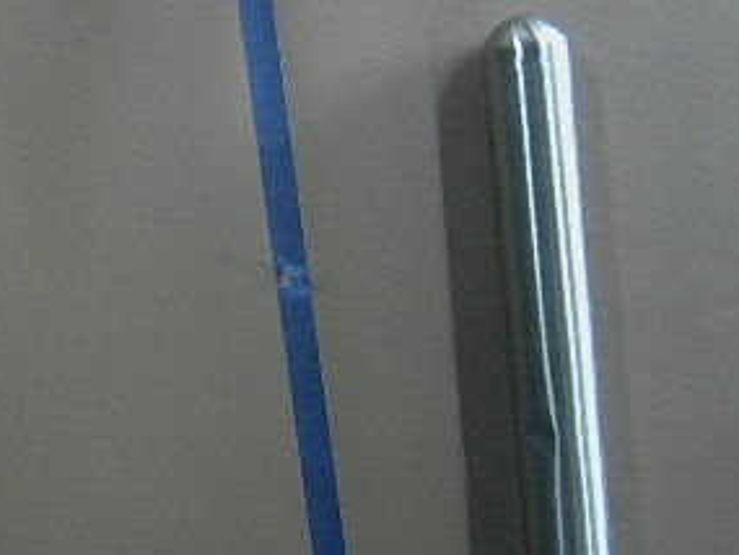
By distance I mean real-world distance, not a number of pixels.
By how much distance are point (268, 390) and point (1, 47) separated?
0.418 feet

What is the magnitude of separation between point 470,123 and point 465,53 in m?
0.02

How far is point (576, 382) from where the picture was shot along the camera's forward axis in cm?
35.8

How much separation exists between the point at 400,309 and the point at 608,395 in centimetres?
6.8

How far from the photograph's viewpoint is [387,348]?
0.36 m

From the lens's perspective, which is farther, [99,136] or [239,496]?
[239,496]

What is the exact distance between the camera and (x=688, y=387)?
0.38 m

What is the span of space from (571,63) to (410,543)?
5.92 inches

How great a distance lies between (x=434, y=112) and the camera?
0.35 metres

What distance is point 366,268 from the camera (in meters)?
0.36

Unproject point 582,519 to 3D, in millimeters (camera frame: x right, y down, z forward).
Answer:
(59, 68, 363)

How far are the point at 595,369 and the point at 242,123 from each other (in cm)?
12.8

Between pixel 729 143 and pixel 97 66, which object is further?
pixel 729 143

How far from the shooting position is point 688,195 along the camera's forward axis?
1.218ft

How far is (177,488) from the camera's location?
0.36 m

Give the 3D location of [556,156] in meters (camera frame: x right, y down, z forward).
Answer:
(0.052, -0.034, 0.350)

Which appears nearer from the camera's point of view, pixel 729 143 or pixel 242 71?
pixel 242 71

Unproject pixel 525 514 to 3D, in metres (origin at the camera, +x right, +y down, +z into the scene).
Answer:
(0.044, 0.069, 0.370)

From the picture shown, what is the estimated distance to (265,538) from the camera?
0.37m

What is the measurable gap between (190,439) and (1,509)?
0.197 feet

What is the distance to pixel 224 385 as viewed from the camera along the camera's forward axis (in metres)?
0.36
